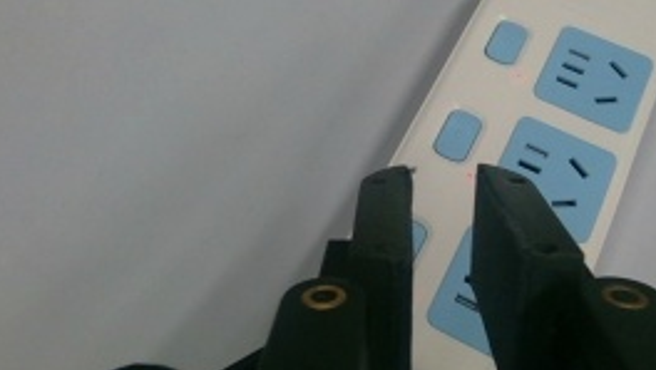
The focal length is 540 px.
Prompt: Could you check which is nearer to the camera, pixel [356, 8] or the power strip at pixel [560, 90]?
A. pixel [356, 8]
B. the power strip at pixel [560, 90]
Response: B.

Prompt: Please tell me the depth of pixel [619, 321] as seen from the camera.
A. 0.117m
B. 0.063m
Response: B.

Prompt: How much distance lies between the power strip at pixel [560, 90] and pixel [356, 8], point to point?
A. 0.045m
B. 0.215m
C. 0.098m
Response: C.

